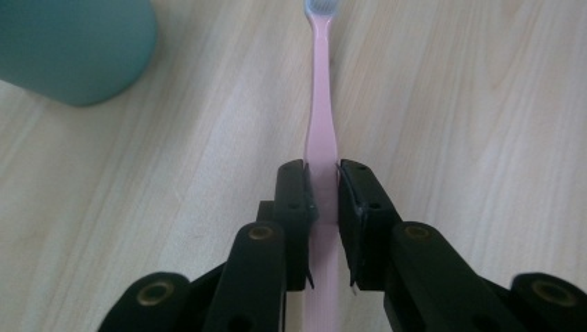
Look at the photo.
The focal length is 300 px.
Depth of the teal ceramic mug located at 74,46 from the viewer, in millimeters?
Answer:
About 96mm
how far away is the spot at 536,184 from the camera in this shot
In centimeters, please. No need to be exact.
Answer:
About 14cm
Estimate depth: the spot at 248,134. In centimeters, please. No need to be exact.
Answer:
About 14cm
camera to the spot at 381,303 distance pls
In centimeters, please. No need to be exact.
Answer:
About 13cm
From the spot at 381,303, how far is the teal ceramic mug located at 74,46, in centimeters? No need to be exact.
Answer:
About 15cm
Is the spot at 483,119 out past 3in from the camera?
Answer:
Yes
